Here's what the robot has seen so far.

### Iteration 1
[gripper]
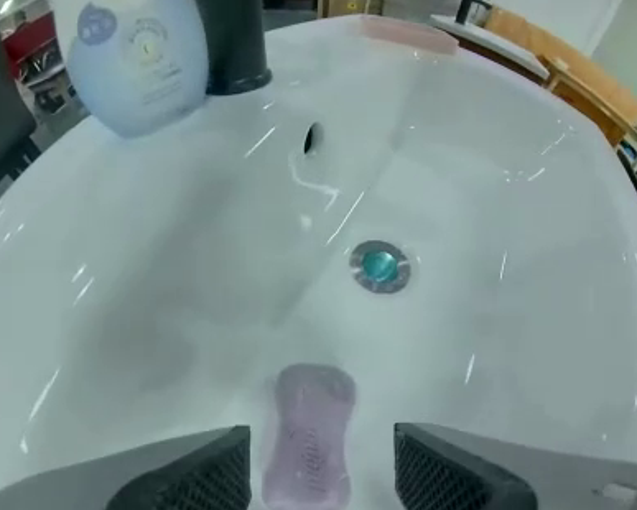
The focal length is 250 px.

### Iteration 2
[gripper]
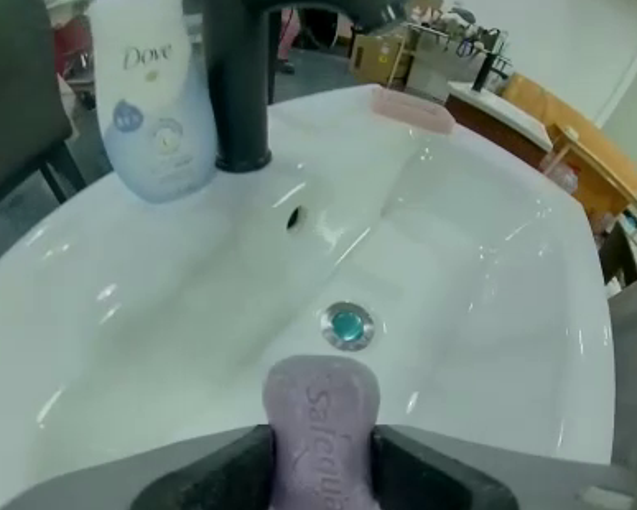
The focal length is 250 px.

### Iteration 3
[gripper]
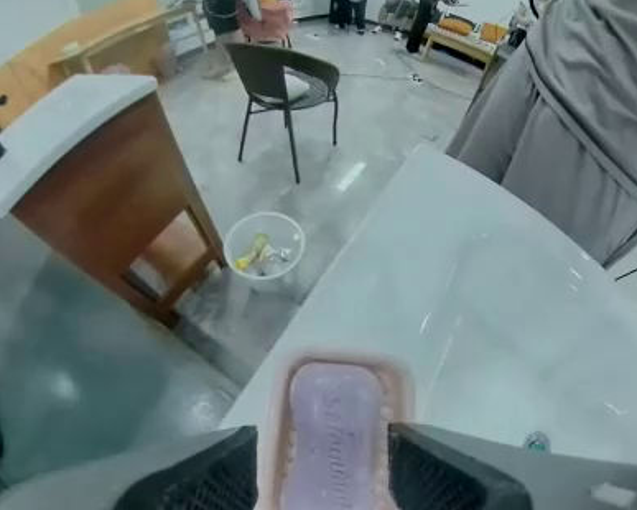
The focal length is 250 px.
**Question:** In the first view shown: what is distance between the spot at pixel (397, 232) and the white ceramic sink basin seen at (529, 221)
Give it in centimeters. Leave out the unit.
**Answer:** 17.0

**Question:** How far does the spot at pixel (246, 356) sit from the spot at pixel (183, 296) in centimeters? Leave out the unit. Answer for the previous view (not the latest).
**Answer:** 9.9

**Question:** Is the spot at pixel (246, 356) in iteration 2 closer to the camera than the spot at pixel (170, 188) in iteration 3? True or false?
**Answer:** True

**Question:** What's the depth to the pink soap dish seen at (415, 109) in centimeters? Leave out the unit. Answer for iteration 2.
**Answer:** 33.9

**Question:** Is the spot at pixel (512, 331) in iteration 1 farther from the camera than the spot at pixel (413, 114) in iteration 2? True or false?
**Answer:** False

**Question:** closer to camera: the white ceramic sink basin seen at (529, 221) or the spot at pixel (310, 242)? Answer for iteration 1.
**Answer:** spot at pixel (310, 242)

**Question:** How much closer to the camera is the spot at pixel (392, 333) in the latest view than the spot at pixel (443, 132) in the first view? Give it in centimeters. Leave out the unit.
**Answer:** 14.7

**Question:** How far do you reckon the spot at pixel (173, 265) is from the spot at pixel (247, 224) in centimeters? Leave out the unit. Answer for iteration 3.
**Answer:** 34.2

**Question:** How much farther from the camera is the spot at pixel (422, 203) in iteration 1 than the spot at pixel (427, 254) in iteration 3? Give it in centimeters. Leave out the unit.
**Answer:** 6.4

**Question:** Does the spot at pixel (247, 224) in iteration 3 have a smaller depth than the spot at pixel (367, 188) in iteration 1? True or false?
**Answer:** False

